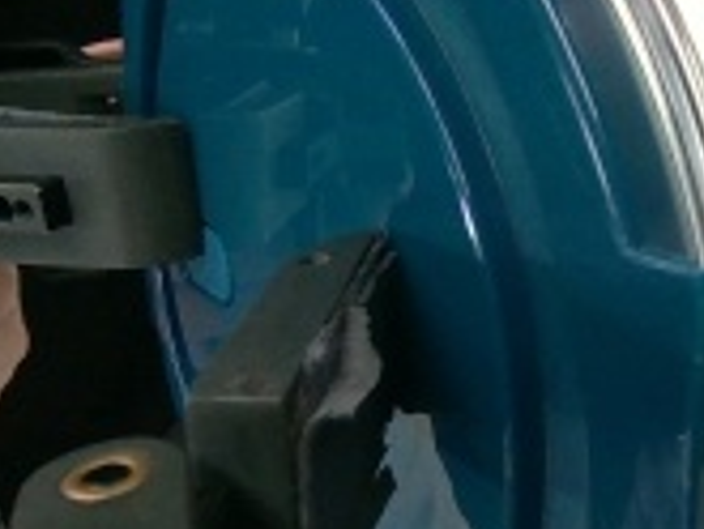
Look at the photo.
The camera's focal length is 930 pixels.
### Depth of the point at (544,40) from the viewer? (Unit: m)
0.075 m, roughly.

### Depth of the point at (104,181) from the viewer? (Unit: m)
0.160 m, roughly.

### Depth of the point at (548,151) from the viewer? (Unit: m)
0.077 m, roughly.

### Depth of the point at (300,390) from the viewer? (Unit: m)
0.076 m, roughly.

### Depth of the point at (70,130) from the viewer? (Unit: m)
0.159 m, roughly.

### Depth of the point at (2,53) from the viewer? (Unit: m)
0.256 m, roughly.

